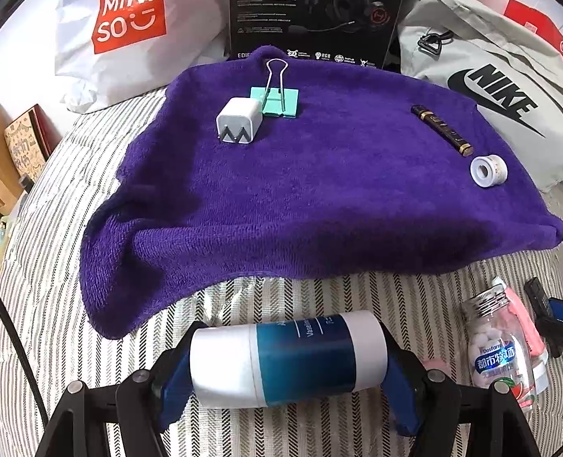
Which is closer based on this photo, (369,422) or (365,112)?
(369,422)

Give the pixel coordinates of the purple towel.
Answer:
[312, 189]

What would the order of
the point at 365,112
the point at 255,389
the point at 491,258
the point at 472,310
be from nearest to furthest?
the point at 255,389, the point at 472,310, the point at 491,258, the point at 365,112

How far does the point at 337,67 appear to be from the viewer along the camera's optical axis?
0.219 meters

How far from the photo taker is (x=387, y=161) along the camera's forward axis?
0.180 meters

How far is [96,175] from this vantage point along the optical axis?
6.98 inches

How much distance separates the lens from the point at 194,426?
0.087 m

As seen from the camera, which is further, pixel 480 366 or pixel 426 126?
pixel 426 126

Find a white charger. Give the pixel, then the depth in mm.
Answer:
(237, 122), 166 mm

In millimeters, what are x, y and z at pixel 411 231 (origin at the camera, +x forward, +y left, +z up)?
(108, -61, 0)

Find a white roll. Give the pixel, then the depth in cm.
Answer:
(488,172), 16.4 cm

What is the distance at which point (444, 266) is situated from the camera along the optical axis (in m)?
0.127

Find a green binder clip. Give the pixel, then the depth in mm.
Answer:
(276, 99), 197 mm

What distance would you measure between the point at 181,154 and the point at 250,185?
5.9cm

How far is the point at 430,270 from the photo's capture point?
0.425 feet

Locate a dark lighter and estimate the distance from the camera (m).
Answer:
(442,131), 0.207 m

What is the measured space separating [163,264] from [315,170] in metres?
0.114

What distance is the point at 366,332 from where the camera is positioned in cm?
8.7

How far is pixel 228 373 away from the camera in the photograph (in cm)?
7.8

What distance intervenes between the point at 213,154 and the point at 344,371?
0.532 feet

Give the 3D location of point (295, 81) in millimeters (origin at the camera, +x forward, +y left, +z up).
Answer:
(226, -13, 153)

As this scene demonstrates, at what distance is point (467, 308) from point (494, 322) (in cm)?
2.0

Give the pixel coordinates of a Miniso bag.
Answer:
(128, 26)
